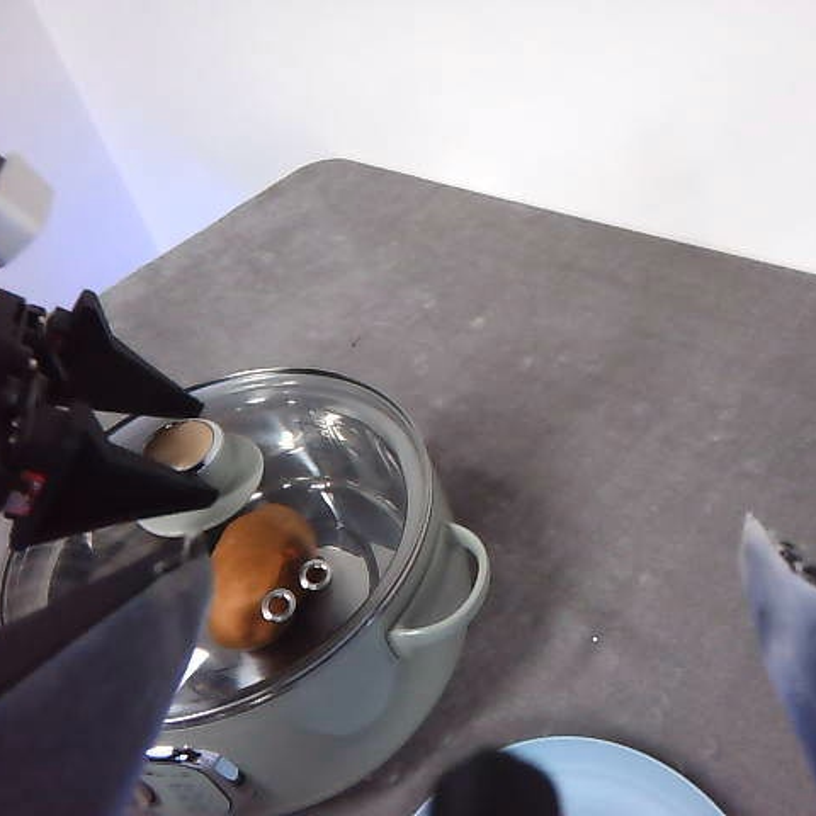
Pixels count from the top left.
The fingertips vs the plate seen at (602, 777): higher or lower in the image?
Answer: higher
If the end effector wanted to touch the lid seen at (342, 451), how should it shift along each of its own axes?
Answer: left 9.1 cm / down 13.8 cm / forward 34.4 cm
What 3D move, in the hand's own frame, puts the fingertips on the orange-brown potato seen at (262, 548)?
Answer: left 12.8 cm / down 16.9 cm / forward 27.5 cm
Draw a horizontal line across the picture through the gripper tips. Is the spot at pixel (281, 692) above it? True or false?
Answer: false
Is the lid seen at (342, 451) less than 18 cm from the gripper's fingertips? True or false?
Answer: false
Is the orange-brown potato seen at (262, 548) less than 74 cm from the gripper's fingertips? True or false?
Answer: true
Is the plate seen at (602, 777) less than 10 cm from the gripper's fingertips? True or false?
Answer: false
